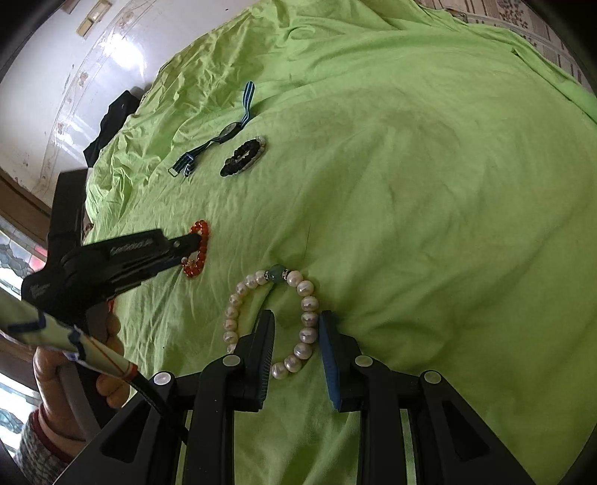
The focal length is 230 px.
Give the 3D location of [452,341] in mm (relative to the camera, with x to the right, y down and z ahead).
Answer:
(65, 35, 74)

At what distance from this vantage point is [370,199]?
0.12 meters

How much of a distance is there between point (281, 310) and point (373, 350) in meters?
0.06

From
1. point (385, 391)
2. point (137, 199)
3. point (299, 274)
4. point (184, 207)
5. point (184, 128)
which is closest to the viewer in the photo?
point (385, 391)

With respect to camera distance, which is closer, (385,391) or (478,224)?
(385,391)

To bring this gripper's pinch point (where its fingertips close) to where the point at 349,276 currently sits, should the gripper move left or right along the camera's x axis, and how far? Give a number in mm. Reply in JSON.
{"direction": "right", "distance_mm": 26}

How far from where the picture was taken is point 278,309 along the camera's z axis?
0.13 meters

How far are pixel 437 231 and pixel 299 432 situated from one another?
0.12 meters

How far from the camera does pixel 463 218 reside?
0.09m

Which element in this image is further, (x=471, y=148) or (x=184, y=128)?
(x=184, y=128)

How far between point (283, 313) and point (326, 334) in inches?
1.51

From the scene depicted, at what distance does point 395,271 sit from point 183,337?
165 millimetres

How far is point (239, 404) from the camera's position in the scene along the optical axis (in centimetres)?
6.6

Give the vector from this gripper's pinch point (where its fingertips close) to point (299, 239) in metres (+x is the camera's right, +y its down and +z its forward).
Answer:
(0.002, -0.047, 0.011)

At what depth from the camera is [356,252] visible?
11.6 cm

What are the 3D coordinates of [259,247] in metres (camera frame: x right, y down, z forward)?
(-0.025, -0.007, 0.163)

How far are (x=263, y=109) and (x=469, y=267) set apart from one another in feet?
1.09

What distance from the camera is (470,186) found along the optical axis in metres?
0.09

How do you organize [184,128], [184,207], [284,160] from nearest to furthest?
[284,160], [184,207], [184,128]

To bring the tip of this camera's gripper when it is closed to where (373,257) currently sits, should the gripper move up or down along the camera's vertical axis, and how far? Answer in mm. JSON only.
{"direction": "up", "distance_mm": 36}

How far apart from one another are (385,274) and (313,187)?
0.08 m

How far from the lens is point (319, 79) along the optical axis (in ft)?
0.76

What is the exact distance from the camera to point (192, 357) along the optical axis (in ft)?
0.50

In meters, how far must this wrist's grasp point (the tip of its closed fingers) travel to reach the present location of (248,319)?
0.03

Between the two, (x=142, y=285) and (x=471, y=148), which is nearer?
(x=471, y=148)

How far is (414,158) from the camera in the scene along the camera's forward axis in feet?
0.39

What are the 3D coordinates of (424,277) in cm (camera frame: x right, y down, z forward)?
(5.8, 0.9, 9.2)
